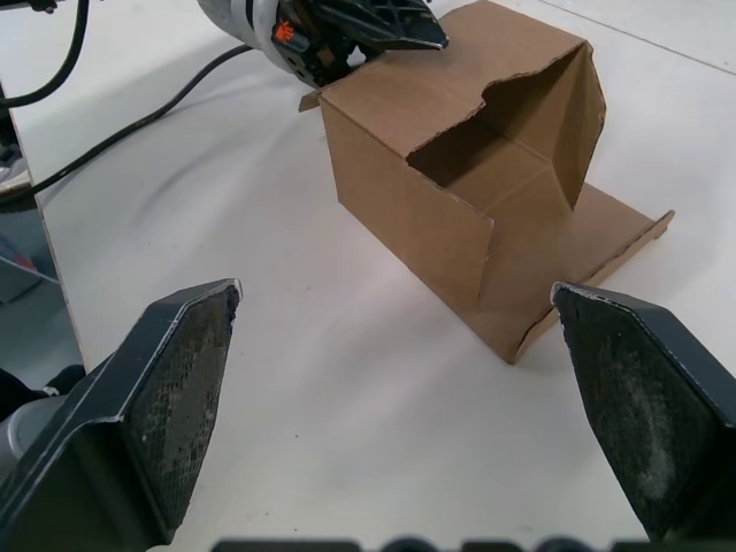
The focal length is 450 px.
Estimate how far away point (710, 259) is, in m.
0.195
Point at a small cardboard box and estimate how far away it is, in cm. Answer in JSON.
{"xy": [497, 143], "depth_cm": 25.0}
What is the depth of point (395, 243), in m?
0.217
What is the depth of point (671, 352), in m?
0.066
